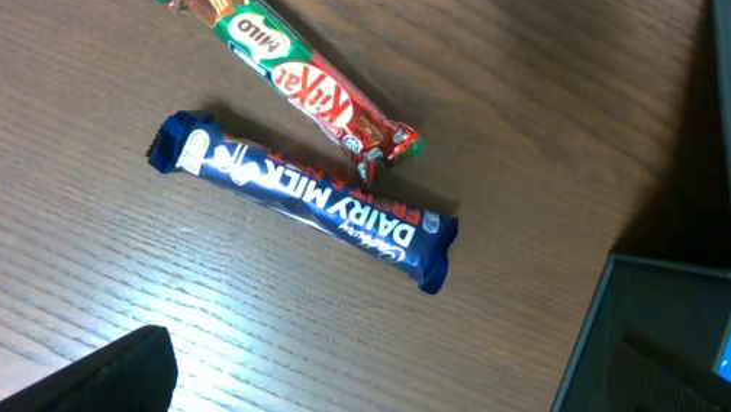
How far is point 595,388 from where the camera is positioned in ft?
0.712

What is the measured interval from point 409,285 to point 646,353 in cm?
15.9

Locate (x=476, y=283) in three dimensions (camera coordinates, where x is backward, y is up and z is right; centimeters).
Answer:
(-23.8, -3.9, 5.6)

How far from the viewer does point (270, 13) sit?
0.208 metres

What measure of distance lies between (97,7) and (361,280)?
0.184m

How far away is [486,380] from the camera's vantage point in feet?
0.783

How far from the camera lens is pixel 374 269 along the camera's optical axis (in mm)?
235

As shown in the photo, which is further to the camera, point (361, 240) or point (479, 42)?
point (479, 42)

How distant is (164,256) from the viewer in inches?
9.05

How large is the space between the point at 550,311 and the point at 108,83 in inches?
9.69

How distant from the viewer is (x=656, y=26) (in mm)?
241

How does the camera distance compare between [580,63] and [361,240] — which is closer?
[361,240]

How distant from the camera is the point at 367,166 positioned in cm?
21.6

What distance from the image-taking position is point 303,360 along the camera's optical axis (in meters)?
0.234

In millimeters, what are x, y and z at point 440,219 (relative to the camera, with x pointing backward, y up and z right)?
(-221, -6, 35)

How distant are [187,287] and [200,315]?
1.5 cm

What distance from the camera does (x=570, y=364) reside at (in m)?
0.239

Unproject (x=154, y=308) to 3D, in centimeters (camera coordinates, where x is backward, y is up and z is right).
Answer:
(-23.0, -4.8, -10.0)

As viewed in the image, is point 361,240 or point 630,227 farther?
point 630,227

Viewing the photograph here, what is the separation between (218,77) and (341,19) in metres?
0.067

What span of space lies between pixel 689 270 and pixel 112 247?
255mm
